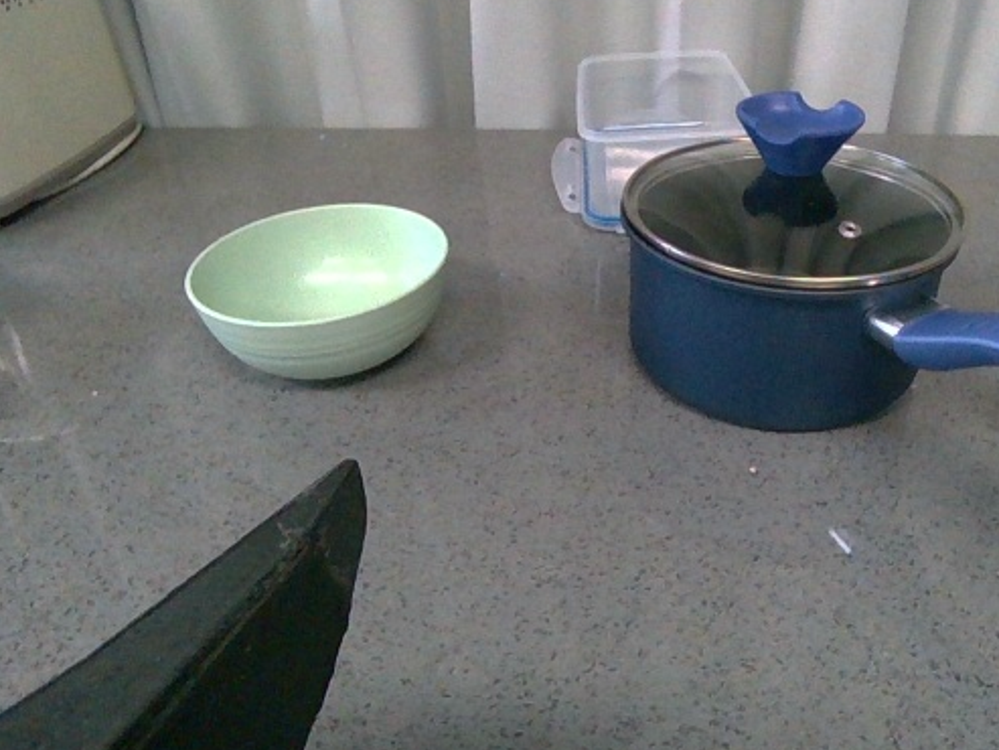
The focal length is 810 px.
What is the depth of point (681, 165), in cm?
44.4
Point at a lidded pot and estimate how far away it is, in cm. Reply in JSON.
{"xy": [787, 303], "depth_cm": 34.9}
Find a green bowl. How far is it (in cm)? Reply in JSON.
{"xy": [321, 290], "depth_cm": 48.7}
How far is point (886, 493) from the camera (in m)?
0.36
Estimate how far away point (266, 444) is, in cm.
38.7
